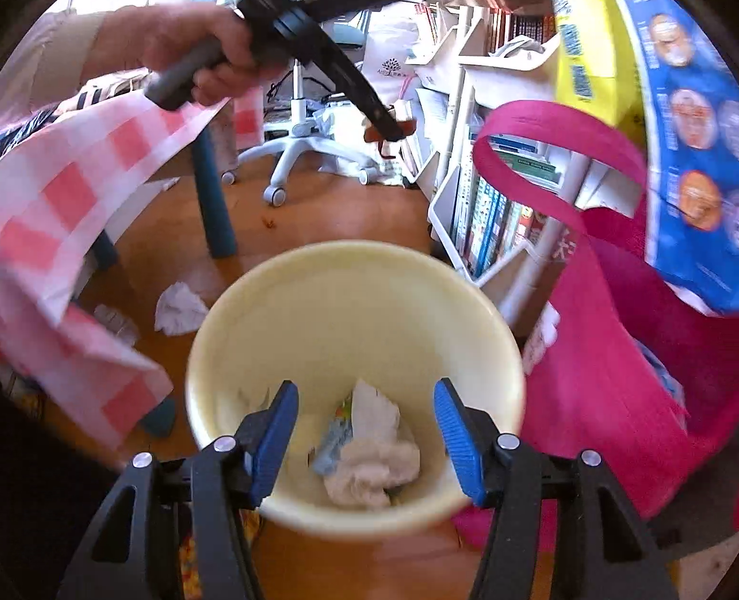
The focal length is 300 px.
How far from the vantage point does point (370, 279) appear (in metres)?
0.239

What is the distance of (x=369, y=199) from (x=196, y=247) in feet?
1.645

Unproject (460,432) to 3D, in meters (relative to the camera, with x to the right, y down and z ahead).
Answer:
(0.029, 0.042, 0.084)

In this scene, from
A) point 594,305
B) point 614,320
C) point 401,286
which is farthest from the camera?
point 401,286

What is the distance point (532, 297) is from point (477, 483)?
316mm

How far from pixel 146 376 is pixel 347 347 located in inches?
7.73

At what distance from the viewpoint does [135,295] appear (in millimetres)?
528

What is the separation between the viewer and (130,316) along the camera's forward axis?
486 millimetres

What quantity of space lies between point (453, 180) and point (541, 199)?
0.414 m

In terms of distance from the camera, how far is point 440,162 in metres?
0.587

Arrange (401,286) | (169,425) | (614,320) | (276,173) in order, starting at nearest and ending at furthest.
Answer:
1. (614,320)
2. (401,286)
3. (169,425)
4. (276,173)

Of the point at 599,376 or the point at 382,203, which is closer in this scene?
the point at 599,376

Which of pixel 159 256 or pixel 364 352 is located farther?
pixel 159 256

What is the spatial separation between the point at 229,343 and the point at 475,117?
0.536 metres

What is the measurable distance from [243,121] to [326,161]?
0.502 meters

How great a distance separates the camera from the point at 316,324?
0.243m

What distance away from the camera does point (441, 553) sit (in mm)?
258

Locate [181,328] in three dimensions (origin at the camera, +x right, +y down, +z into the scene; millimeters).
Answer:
(-353, 50, 471)

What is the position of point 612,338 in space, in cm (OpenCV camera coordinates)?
(13.4, 1.9, 12.0)

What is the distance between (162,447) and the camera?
32.4 centimetres

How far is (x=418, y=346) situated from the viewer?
25.5cm

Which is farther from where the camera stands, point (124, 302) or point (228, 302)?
point (124, 302)

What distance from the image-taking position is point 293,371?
0.241 m
